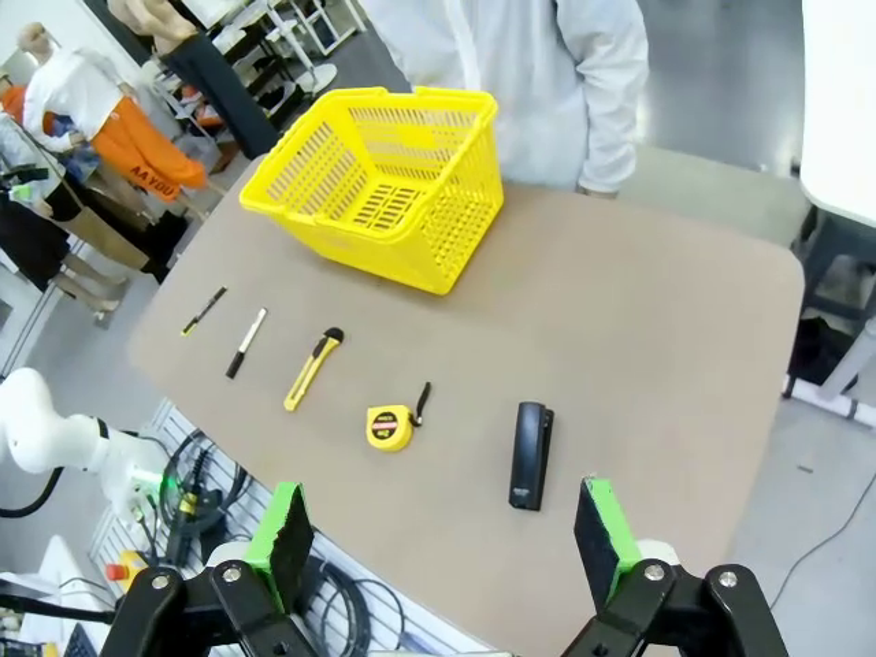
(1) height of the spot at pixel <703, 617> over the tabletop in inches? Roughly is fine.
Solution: approximately 17 inches
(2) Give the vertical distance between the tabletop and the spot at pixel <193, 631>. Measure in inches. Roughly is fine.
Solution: approximately 18 inches
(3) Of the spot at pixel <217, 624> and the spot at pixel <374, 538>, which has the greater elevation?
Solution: the spot at pixel <217, 624>
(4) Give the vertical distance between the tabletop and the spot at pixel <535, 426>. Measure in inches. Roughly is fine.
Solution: approximately 2 inches
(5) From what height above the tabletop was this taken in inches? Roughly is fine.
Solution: approximately 22 inches
